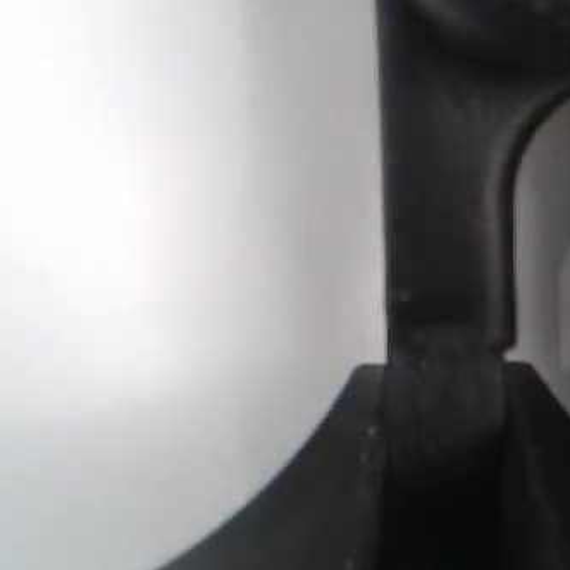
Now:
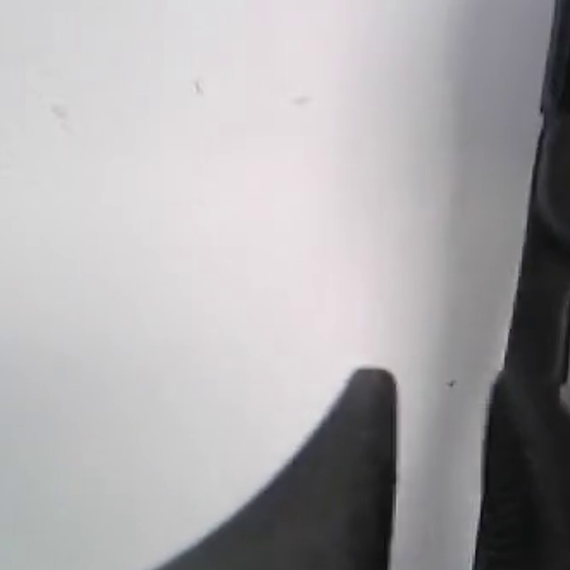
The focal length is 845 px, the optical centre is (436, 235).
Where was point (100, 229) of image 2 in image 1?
out of view
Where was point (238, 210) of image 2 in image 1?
out of view
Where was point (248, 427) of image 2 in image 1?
out of view
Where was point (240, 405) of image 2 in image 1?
out of view
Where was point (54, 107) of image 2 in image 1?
out of view
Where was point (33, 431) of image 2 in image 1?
out of view
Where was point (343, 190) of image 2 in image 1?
out of view
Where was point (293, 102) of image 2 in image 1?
out of view
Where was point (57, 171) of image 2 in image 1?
out of view
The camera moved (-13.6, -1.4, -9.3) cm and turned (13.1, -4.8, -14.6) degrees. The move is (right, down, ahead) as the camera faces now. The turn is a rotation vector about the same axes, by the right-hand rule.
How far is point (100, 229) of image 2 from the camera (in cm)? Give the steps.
Match in image 1: out of view, so can't triangulate
Depth by eye ≈ 25.2 cm
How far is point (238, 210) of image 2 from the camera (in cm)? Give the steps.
Match in image 1: out of view, so can't triangulate
Depth by eye ≈ 24.6 cm
